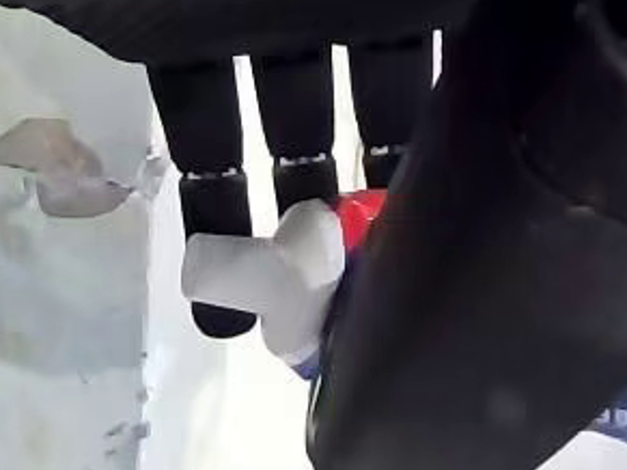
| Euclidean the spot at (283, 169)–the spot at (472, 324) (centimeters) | 8.6 |
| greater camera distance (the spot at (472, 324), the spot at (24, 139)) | spot at (24, 139) |
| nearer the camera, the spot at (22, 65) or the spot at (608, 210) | spot at (608, 210) |
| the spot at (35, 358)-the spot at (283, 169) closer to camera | spot at (283, 169) |
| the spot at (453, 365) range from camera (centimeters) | 6.4 |
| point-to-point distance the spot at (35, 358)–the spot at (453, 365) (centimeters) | 17.1 |
